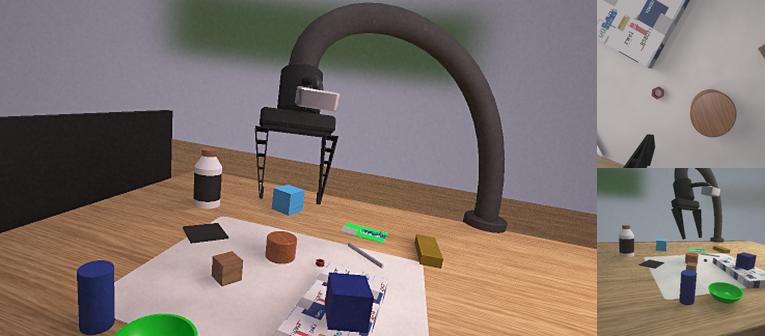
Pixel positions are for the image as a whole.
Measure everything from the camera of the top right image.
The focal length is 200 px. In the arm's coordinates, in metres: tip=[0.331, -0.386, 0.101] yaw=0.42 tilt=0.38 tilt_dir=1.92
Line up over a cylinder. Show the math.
Cylinder: pixel (712, 113)
Where the gripper would land: (706, 122)
Error right in the picture: about 0.006 m
Error up in the picture: about 0.009 m
Picture right, in the arm's axes = (cos(yaw), sin(yaw)) = (cos(0.42), sin(0.42)) = (0.913, 0.408)
Picture up, in the arm's axes = (-sin(yaw), cos(yaw)) = (-0.408, 0.913)
Move = error right * picture right + error up * picture up = 0.006 * (0.913, 0.408) + 0.009 * (-0.408, 0.913) = (0.002, 0.011) m
Target = tip + move = (0.331, -0.386) + (0.002, 0.011) = (0.333, -0.375) m
Length of the move = sqrt(0.002^2 + 0.011^2) = 0.011 m
Lined up before the move (within 0.02 m)? 0.011 < 0.02, so yes
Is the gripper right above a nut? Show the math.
Nut: pixel (654, 94)
Where the gripper would land: (706, 122)
Error right in the picture: about -0.058 m
Error up in the picture: about 0.027 m
Picture right, in the arm's axes = (cos(yaw), sin(yaw)) = (cos(0.42), sin(0.42)) = (0.913, 0.408)
Picture up, in the arm's axes = (-sin(yaw), cos(yaw)) = (-0.408, 0.913)
Move = error right * picture right + error up * picture up = -0.058 * (0.913, 0.408) + 0.027 * (-0.408, 0.913) = (-0.064, 0.001) m
Target = tip + move = (0.331, -0.386) + (-0.064, 0.001) = (0.267, -0.385) m
Length of the move = sqrt((-0.064)^2 + 0.001^2) = 0.064 m
Lined up (within 0.02 m)? 0.064 >= 0.02, so no
